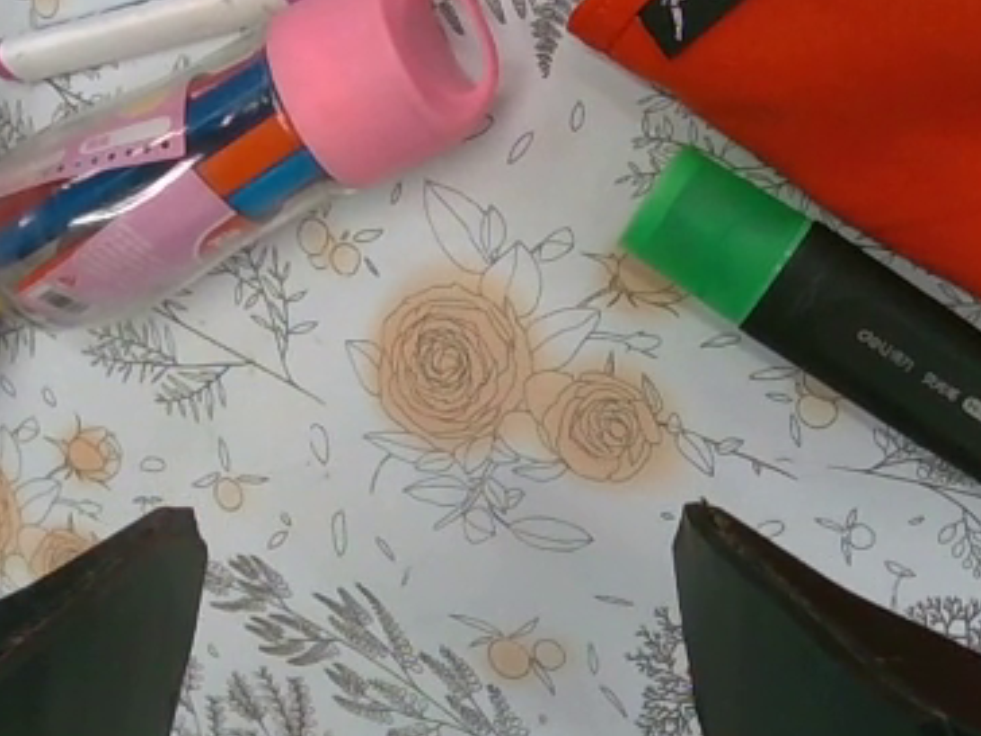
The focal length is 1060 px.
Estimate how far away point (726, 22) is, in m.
0.199
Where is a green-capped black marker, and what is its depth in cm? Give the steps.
Position in the image: (777, 273)
Endpoints: (836, 388), (905, 282)
Apparent size = √((905 − 836)² + (388 − 282)²) = 126 px
Actual size ≈ 2.5 cm
Distance = focal length × actual size / apparent size = 1060 × 2.5 / 126 = 21.0 cm
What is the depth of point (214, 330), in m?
0.287
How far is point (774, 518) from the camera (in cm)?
24.3
